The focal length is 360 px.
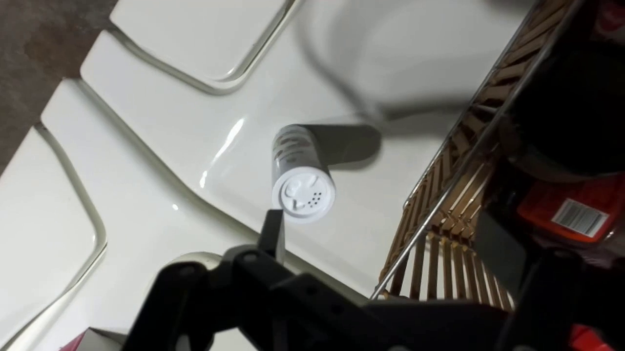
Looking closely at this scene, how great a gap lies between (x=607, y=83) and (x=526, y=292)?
0.207 m

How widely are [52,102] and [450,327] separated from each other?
1.290 ft

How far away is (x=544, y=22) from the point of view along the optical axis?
235mm

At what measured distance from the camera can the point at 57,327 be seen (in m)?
0.367

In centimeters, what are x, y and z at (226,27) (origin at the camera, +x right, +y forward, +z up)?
(-6.9, 28.1, 11.8)

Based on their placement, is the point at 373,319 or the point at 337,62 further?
the point at 337,62

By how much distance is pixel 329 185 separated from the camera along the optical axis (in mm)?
226

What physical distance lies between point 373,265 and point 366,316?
0.989ft

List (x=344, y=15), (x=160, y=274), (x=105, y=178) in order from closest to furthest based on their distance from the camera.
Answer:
(x=160, y=274) < (x=344, y=15) < (x=105, y=178)

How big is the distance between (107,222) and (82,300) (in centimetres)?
9.3

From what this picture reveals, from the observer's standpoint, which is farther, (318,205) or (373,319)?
(318,205)

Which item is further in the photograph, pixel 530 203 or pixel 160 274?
pixel 530 203

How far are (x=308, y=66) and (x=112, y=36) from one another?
17.2 centimetres

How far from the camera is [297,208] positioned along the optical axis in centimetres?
23.2

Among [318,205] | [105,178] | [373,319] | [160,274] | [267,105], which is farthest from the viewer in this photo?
[105,178]

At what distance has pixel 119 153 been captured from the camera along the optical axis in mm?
319

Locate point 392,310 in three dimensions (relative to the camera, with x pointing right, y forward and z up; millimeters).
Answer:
(20, 92, -35)

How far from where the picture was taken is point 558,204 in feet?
0.882

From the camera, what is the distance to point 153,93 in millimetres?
303

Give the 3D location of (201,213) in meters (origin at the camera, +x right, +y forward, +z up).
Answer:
(-0.103, 0.326, -0.033)

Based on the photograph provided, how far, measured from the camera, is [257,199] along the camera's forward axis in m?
0.328

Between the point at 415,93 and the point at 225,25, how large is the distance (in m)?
0.163

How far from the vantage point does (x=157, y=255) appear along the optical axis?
0.338 m
